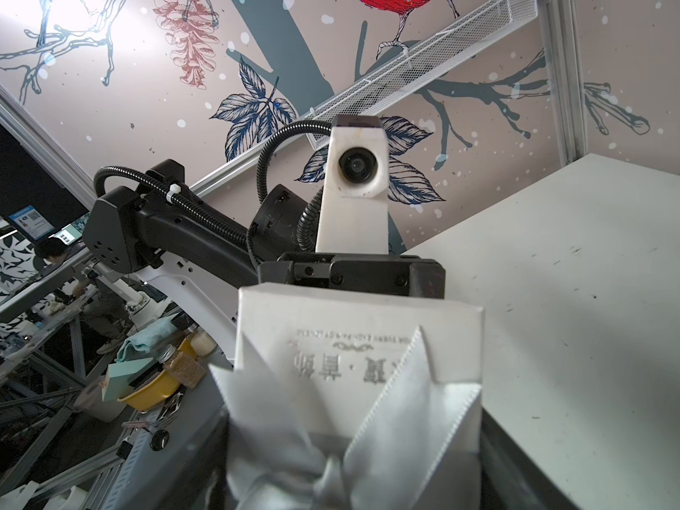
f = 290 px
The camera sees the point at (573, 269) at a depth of 17.6 inches.
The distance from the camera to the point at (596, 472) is 10.9 inches.
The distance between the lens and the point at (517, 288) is 18.7 inches.
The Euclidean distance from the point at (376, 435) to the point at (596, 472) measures 13.9 inches.
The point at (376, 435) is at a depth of 3.0 inches.
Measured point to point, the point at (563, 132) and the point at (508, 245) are 13.4 inches apart.
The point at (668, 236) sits 16.1 inches from the camera.
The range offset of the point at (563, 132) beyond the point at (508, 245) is 4.1 inches.
